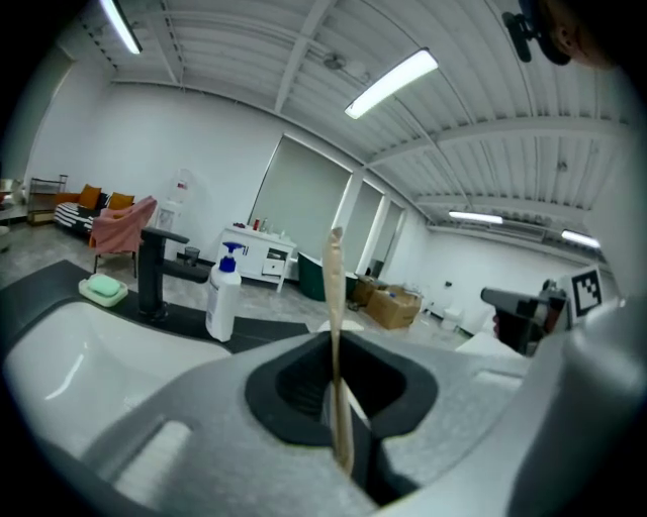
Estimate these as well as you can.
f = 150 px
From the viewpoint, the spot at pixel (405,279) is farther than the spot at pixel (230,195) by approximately 7.4 ft.
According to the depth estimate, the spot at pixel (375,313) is 7.9 ft from the camera.
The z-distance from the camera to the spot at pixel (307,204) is 8.8 ft.
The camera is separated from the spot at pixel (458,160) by 5.5 ft.
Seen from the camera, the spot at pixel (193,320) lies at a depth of 0.9 ft.
